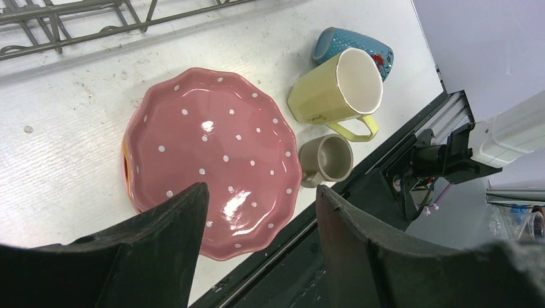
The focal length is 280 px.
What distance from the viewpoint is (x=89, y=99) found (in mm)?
278

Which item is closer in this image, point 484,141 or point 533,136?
point 533,136

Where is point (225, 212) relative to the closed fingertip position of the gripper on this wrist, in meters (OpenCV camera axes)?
(-0.042, 0.039, 0.136)

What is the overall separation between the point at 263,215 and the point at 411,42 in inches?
21.42

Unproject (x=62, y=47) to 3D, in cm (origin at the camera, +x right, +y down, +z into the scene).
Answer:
(-20.3, -10.7, 26.7)

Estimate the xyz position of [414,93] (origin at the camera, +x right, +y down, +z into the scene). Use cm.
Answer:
(31.3, -14.0, 60.1)

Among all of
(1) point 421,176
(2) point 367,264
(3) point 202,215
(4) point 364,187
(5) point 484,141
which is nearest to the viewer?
(2) point 367,264

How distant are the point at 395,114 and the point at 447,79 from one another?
293 mm

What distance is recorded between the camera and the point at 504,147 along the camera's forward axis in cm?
38.7

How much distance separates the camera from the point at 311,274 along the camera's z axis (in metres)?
0.404

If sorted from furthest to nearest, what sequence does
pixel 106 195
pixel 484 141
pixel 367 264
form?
pixel 484 141, pixel 106 195, pixel 367 264

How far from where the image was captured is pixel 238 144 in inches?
12.29

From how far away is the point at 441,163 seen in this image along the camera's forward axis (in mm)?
492

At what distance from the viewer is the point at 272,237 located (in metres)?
0.296

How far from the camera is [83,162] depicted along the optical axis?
271mm

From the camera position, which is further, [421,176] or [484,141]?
[421,176]

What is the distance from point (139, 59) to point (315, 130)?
0.849ft

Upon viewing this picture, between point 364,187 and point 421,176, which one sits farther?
point 421,176

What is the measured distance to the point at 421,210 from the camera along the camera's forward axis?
22.10 inches

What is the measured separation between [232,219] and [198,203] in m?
0.165

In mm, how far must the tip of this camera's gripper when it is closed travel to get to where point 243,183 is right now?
159

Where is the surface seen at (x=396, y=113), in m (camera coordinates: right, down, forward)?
(0.252, -0.089, 0.557)

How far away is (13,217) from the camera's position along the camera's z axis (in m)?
0.241

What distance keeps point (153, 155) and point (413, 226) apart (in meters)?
0.508

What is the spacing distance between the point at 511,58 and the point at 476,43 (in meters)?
0.076

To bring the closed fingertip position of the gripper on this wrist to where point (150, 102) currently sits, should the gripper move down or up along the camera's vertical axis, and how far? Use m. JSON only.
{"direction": "up", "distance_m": 0.067}

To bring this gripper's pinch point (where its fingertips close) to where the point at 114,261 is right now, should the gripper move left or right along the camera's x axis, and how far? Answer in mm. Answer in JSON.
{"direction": "left", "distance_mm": 30}
